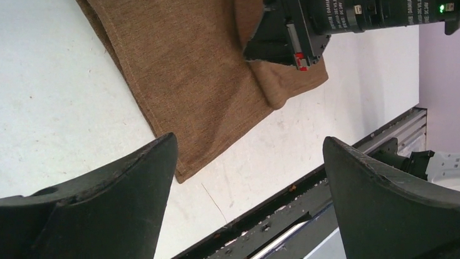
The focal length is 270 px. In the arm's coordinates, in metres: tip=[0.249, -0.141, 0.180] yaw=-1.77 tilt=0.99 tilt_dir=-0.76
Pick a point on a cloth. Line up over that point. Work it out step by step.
Cloth: at (156, 3)
Where the gripper would land: (148, 115)
Gap right in the image: about 0.012 m
Gap up in the image: about 0.115 m
Image right, in the arm's axes = (cos(yaw), sin(yaw)) = (cos(-1.77), sin(-1.77)) = (-0.198, -0.980)
Image up, in the arm's axes = (-sin(yaw), cos(yaw)) = (0.980, -0.198)
Move = gap right * image right + gap up * image up = 0.012 * (-0.198, -0.980) + 0.115 * (0.980, -0.198) = (0.110, -0.035) m
New position = tip + move = (0.249, -0.141) + (0.110, -0.035) = (0.359, -0.176) m
Length of the move = sqrt(0.110^2 + (-0.035)^2) = 0.115 m
Already lined up (within 0.02 m)? 0.115 >= 0.02, so no
